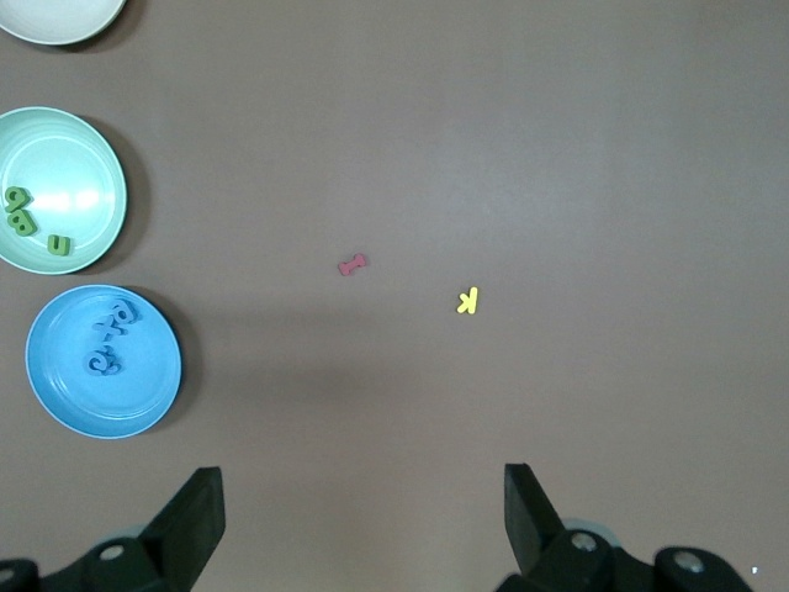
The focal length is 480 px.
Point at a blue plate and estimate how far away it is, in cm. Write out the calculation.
Position in the image: (102, 357)
Edges: (26, 361), (180, 361)
Size in pixels = 180 - 26 = 154 px
Actual size ~ 19.7 cm
Depth = focal length * actual size / size in pixels = 480 * 19.7 / 154 = 61.4 cm
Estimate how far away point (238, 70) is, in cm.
57.2
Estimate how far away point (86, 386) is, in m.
0.617
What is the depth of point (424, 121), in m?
0.573
